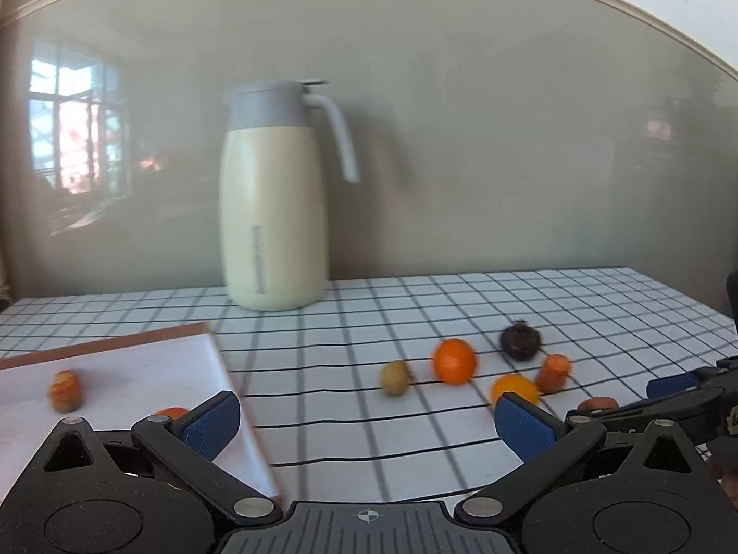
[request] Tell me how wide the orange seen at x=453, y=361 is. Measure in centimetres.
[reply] Approximately 3.9 centimetres.
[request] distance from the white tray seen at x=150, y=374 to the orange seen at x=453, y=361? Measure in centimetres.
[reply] My estimate is 26.2 centimetres.
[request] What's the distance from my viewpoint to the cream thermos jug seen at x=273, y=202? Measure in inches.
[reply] The cream thermos jug seen at x=273, y=202 sits about 16.6 inches away.
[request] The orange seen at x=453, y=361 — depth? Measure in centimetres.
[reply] Roughly 30.9 centimetres from the viewpoint.
